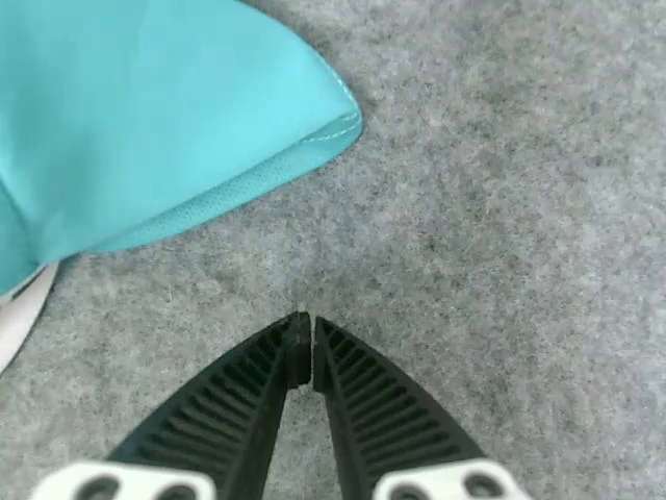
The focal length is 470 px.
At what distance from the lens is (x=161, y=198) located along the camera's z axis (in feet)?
0.426

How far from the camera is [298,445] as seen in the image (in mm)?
133

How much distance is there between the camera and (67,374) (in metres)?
0.134

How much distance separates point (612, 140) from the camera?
143 mm

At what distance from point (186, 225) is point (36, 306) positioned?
0.160 feet

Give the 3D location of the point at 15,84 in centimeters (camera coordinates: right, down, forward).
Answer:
(-9.2, -4.6, 13.1)

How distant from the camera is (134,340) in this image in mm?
135

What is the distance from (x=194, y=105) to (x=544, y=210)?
0.106 metres

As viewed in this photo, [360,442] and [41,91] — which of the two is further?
[41,91]

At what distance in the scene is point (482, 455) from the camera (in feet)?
0.263

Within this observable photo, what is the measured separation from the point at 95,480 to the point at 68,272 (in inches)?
3.33

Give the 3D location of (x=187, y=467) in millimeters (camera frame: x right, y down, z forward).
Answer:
(-25, 35, 76)

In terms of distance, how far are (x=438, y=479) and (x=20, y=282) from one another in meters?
0.122

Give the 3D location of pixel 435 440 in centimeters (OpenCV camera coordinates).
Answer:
(1.7, 3.4, 8.5)

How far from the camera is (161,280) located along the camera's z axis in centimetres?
13.7

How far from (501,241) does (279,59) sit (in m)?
0.083

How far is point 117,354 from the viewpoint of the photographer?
135 mm

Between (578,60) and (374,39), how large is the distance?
0.063 m

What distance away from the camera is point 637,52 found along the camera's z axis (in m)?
0.146

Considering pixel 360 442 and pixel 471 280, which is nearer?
pixel 360 442

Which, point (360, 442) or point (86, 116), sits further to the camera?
point (86, 116)
